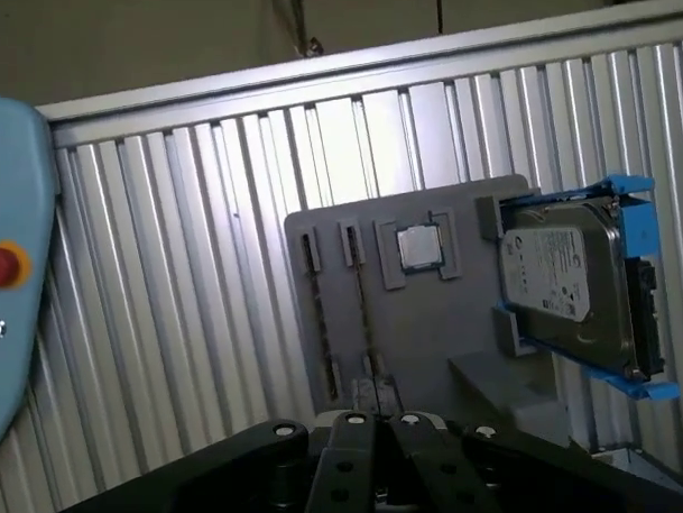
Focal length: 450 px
Tell which is farther away: pixel <563, 193> or the ram at <362, 312>.
Answer: The ram at <362, 312>
the depth at the gray holder tray at <452, 341>? Round it.
Answer: 37 cm
Measure the hard drive at <570, 278> to the processor chip at <418, 246>, straight line. Round it.
Answer: 12 cm
Is pixel <377, 204> more than 69 cm from where the picture was taken?
Answer: No
